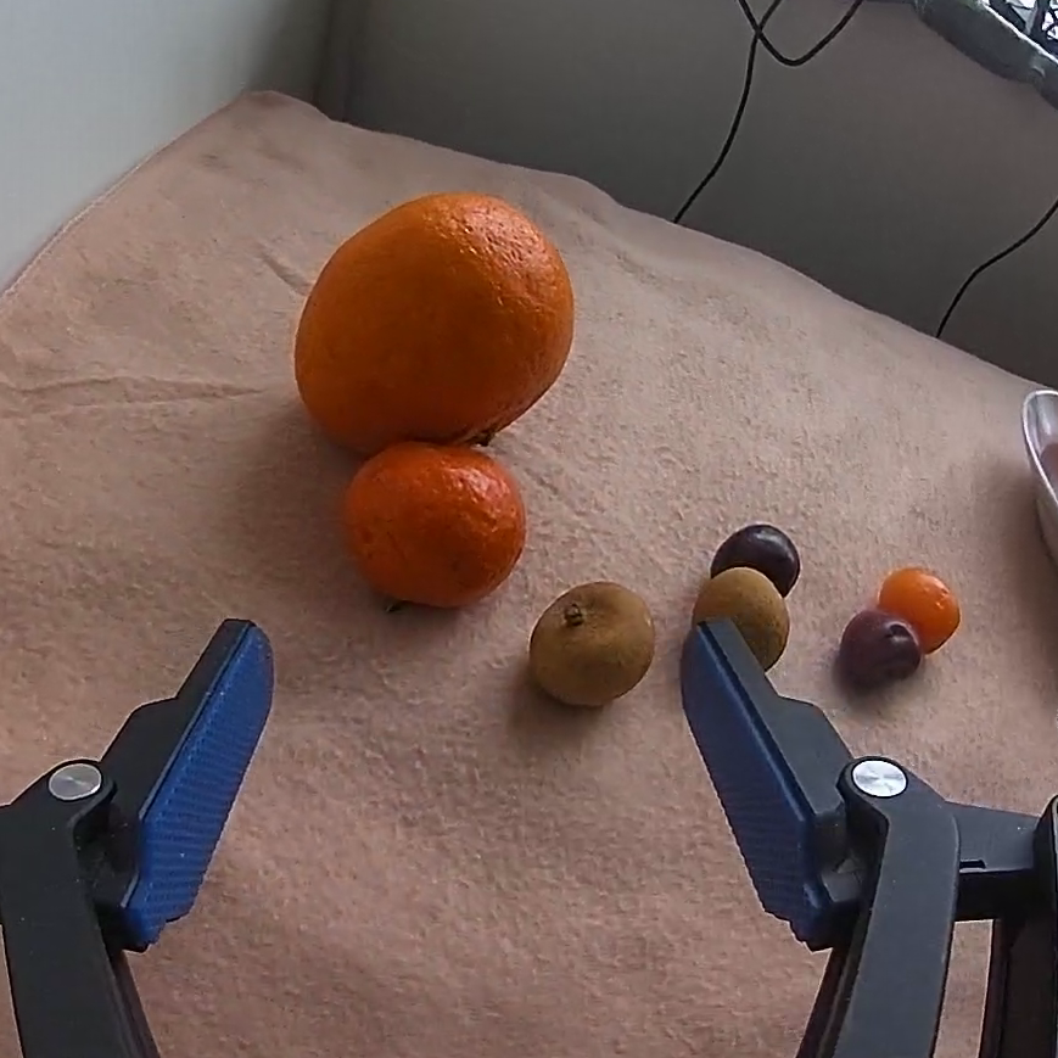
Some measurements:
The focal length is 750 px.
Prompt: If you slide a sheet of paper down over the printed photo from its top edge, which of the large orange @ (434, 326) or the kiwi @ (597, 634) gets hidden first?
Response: The large orange

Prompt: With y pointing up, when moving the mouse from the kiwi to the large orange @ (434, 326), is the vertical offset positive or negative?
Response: Positive

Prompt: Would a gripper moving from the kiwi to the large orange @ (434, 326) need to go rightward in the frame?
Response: No

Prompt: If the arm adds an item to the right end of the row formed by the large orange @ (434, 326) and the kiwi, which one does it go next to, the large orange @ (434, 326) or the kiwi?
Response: The kiwi

